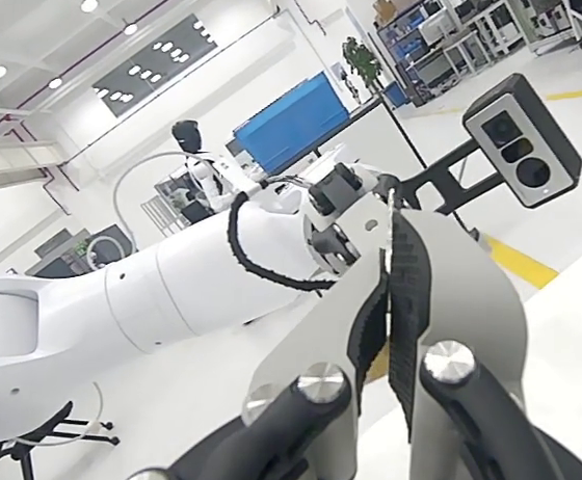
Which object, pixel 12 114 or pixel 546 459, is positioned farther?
pixel 12 114

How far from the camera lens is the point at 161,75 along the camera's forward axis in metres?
6.578

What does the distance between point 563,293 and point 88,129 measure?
6.952 m

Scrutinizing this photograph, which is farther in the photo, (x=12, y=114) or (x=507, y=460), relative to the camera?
(x=12, y=114)

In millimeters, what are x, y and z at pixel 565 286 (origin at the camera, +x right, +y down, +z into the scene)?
(298, 48, 501)

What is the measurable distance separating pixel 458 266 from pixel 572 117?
334.0cm

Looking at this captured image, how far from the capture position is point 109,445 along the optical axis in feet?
11.049

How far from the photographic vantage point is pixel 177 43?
6.521 metres

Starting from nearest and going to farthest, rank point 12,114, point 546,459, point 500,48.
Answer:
1. point 546,459
2. point 500,48
3. point 12,114

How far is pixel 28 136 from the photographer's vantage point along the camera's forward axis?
262.65 inches

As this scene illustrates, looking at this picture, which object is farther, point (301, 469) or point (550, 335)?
point (550, 335)

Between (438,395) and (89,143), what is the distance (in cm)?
711.4

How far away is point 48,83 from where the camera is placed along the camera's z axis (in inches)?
257.48

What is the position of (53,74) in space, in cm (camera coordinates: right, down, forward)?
(-293.7, -209.4, 651.6)

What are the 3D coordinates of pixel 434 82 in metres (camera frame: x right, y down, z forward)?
(1.688, -1.849, 5.590)

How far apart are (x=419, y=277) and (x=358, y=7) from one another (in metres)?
5.559

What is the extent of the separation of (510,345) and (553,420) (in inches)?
14.25

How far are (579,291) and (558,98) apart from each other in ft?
11.324

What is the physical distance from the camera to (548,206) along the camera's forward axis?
219.2cm

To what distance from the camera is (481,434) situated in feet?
0.236

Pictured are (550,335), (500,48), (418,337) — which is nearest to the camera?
(418,337)

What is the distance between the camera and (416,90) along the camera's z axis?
555.7 centimetres

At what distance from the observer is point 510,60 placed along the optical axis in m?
5.046
